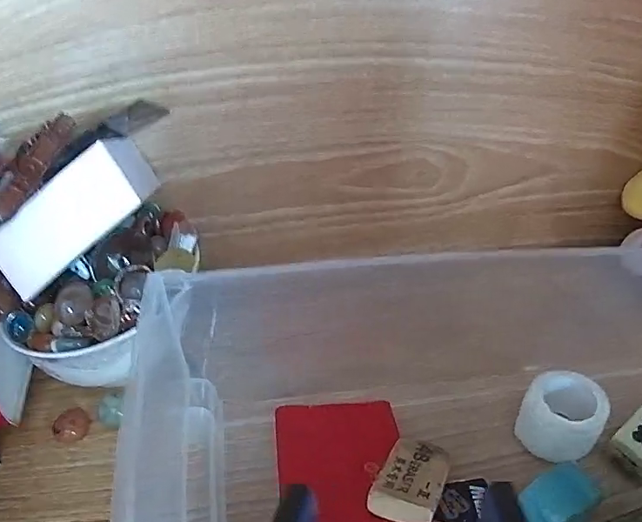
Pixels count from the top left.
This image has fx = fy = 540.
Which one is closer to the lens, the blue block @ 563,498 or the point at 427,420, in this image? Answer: the blue block @ 563,498
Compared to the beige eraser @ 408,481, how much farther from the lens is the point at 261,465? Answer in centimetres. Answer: about 3.8 cm
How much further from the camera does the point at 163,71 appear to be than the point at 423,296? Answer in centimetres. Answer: about 3.7 cm
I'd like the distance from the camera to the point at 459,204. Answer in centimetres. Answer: about 33.1 cm
